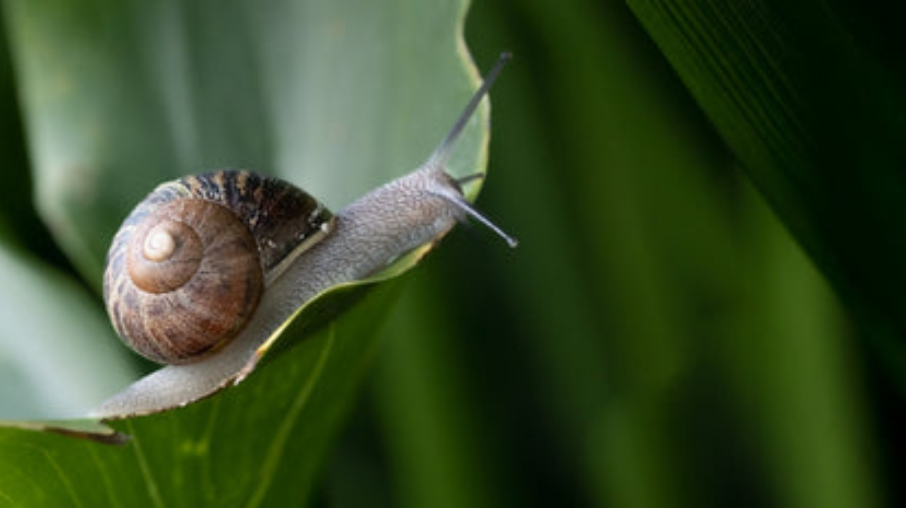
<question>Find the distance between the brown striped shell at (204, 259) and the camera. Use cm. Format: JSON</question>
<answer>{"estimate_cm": 20.1}</answer>
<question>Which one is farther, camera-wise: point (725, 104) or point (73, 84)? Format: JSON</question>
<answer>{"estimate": "point (73, 84)"}</answer>
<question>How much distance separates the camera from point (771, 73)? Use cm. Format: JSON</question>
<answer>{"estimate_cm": 14.6}</answer>
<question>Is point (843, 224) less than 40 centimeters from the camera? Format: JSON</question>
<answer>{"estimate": true}</answer>
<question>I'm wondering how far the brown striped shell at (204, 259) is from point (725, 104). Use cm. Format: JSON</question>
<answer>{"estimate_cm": 7.6}</answer>
